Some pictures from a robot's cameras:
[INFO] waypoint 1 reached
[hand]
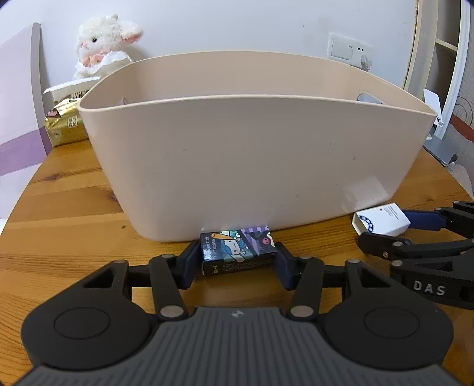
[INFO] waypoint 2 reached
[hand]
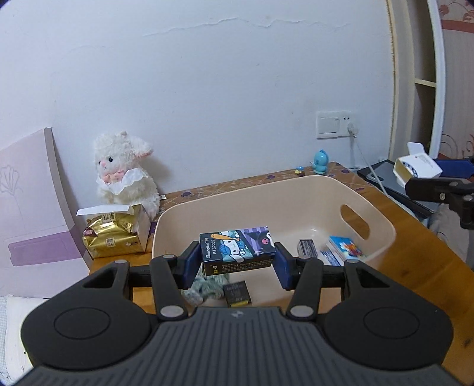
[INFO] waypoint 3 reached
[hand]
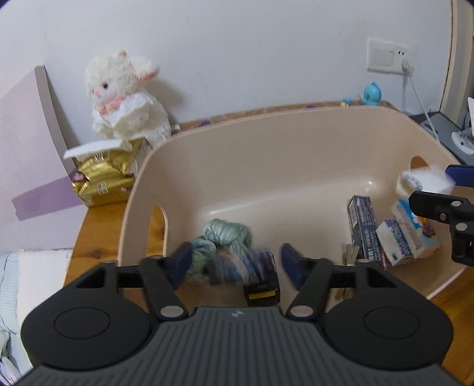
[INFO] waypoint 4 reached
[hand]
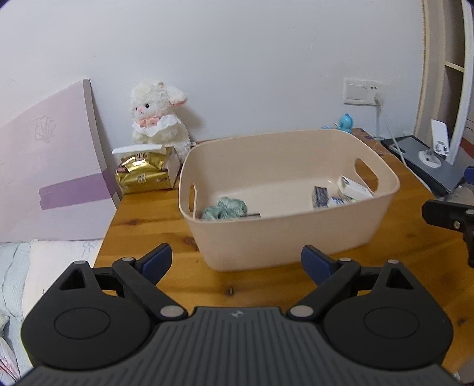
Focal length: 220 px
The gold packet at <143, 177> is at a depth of 46.4 cm.
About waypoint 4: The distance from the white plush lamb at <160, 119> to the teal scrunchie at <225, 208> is 29.8 cm.
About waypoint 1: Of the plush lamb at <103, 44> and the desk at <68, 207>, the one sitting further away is the plush lamb.
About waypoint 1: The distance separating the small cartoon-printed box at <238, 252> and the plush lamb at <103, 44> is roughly 45.6 cm.
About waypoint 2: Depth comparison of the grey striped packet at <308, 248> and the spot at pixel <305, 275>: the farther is the grey striped packet at <308, 248>.
